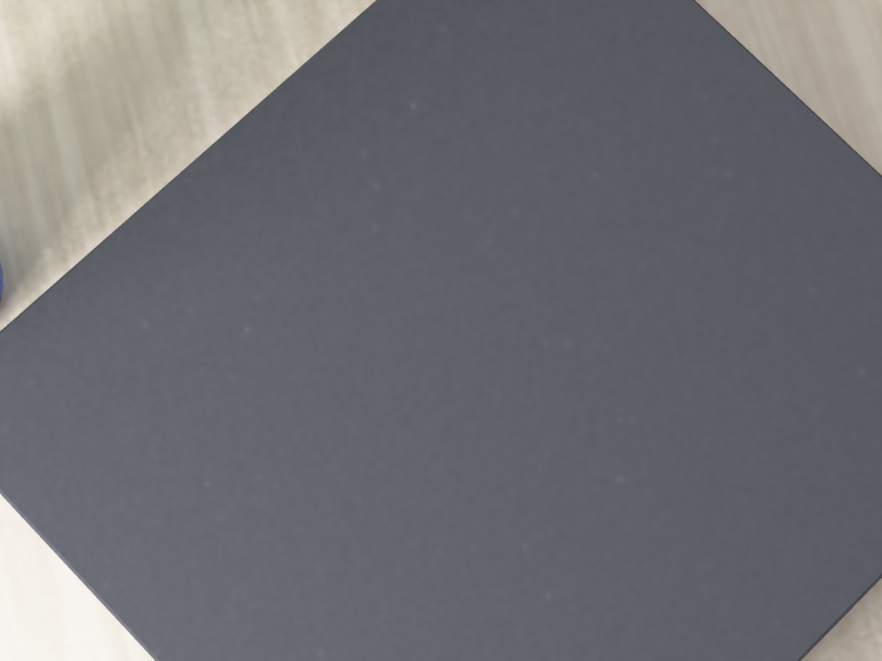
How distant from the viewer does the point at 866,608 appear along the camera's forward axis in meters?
0.542

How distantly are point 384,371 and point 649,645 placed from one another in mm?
91

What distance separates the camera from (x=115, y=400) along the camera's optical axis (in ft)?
1.618

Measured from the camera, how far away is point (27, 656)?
0.533m

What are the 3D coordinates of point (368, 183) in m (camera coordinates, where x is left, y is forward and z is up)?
(0.018, 0.509, 0.037)

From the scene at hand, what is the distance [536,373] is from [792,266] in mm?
70

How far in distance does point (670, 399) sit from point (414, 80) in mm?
103

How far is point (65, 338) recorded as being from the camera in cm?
49.7

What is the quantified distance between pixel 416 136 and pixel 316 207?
0.031m

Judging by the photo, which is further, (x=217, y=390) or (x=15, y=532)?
(x=15, y=532)

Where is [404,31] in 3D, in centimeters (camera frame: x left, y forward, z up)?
(0.9, 51.9, 7.6)

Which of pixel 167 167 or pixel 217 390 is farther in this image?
pixel 167 167

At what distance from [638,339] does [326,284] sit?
7.8 cm

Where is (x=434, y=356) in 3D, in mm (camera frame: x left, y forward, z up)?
(2, 498, -6)

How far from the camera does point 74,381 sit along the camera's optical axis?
494 mm

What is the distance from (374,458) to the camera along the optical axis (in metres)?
0.491

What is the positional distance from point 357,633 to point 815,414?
0.403 ft

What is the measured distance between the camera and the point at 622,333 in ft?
1.643

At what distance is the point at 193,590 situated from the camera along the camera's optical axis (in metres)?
0.482

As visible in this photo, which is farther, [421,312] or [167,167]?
[167,167]

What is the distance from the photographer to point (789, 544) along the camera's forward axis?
1.603 feet
